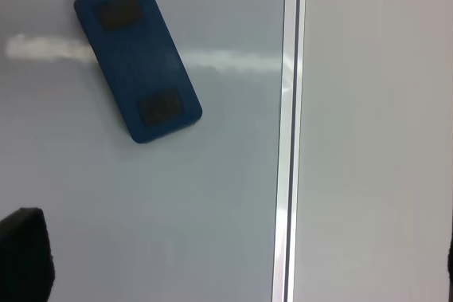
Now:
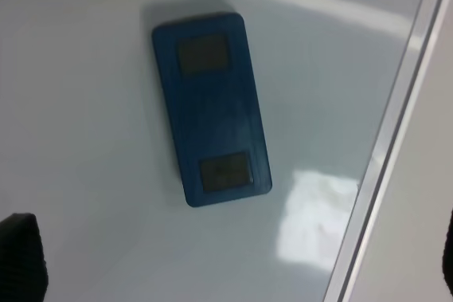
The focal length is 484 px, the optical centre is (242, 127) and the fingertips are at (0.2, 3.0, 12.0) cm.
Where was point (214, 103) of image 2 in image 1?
[138, 51]
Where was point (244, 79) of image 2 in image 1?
[158, 26]
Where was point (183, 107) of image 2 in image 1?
[113, 59]
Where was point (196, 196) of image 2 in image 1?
[140, 132]
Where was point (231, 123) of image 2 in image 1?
[155, 65]
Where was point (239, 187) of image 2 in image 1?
[175, 118]
